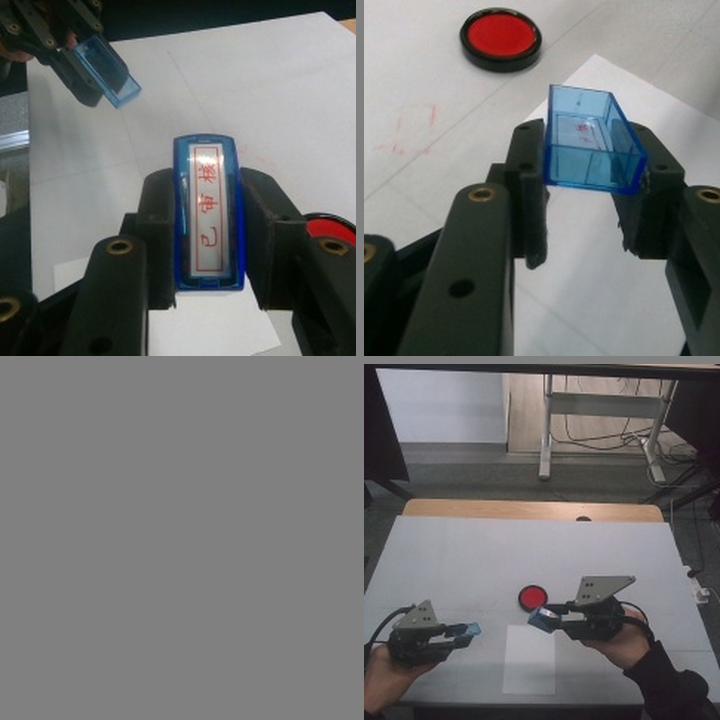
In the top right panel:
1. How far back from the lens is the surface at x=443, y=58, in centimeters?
26.9 cm or so.
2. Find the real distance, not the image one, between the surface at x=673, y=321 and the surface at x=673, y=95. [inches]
Straight line: 7.1 in.
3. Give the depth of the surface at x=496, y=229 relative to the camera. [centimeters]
It's roughly 6.6 cm from the lens.
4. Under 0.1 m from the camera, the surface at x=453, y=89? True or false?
false
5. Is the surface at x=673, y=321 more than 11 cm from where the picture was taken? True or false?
true
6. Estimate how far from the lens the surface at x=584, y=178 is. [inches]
3.5 in.
